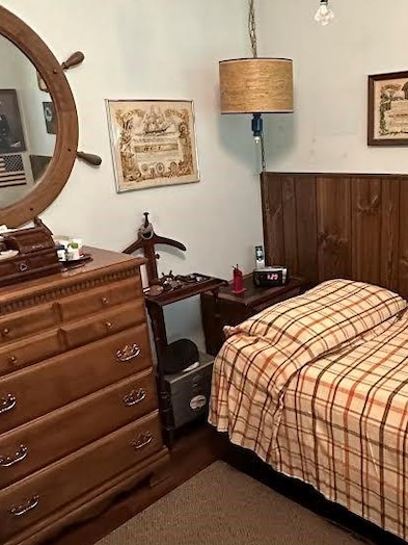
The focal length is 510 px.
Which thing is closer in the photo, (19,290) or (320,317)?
(19,290)

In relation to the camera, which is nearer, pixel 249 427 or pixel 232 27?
pixel 249 427

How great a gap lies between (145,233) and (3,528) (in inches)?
54.5

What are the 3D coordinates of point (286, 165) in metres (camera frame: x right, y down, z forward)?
(0.49, -0.63, 3.03)

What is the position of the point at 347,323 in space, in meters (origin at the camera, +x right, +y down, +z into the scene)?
(0.62, 0.22, 2.17)

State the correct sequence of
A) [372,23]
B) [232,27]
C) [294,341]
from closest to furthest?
[294,341] → [372,23] → [232,27]

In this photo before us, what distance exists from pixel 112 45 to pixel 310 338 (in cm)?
159

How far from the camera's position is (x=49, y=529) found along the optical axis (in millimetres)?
1891

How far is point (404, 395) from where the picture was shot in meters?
1.67

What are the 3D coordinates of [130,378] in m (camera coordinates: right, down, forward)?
(-0.29, 0.43, 2.08)

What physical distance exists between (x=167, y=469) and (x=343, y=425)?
946mm

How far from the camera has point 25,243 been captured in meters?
1.88

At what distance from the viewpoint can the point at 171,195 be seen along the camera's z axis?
2.74 meters

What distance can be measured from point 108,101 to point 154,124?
262 mm

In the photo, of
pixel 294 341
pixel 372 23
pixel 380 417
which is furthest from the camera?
pixel 372 23

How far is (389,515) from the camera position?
5.41ft

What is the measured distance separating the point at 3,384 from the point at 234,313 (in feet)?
4.13

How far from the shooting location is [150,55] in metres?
2.56

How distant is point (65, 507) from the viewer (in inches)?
76.3

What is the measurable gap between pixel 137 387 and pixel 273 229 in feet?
4.90

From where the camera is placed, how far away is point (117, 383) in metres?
2.05

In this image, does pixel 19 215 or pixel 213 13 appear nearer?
pixel 19 215

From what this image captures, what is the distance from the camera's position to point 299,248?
3060 millimetres
